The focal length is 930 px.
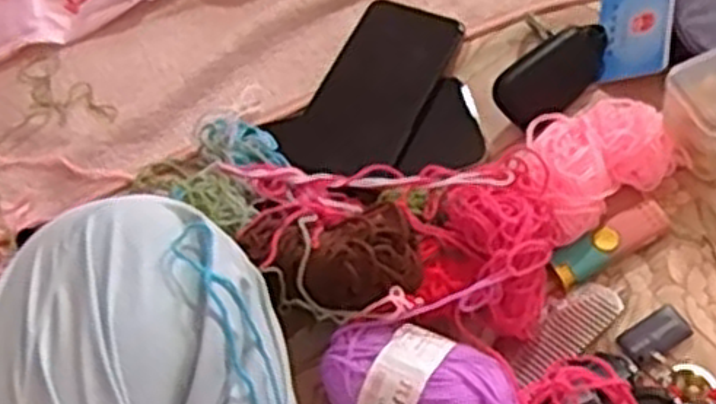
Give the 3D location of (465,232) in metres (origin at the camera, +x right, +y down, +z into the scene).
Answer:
(0.064, 0.018, 0.547)

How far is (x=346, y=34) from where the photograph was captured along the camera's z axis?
68.9cm

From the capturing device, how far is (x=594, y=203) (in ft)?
1.845

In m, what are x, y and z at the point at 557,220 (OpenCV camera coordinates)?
(0.122, 0.012, 0.558)

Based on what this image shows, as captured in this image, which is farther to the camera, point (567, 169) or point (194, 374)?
point (567, 169)

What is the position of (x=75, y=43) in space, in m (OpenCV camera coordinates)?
(-0.208, -0.117, 0.712)

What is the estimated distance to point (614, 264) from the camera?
575mm

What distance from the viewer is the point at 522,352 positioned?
55.2 centimetres

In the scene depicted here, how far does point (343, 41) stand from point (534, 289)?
255mm

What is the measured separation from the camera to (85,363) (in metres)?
0.436

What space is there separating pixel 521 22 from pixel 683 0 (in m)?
0.115

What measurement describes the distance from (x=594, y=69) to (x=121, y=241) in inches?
13.47

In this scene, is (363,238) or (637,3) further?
(637,3)

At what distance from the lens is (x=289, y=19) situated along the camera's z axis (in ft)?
2.283

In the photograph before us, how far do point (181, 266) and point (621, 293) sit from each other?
26.9 cm

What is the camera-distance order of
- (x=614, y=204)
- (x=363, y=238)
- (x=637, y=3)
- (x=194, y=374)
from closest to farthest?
(x=194, y=374)
(x=363, y=238)
(x=614, y=204)
(x=637, y=3)

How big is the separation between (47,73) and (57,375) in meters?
0.325

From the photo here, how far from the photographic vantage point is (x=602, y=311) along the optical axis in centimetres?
55.1

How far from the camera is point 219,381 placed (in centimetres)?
44.9

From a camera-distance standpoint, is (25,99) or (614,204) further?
(25,99)

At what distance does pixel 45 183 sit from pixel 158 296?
0.760 feet

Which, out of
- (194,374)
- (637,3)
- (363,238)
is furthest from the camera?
(637,3)

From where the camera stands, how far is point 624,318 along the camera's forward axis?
0.558m
